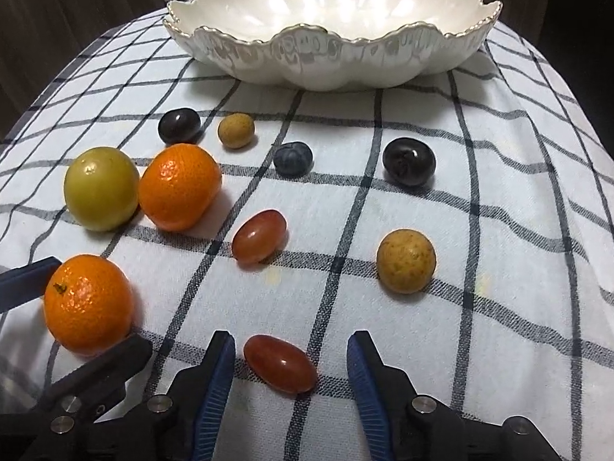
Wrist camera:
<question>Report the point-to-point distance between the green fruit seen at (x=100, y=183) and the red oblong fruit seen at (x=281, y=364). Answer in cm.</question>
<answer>Somewhere around 12.8 cm.</answer>
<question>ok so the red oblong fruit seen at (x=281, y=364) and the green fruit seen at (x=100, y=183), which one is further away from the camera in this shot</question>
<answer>The green fruit is farther.</answer>
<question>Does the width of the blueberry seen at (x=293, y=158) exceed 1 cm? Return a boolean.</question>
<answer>True</answer>
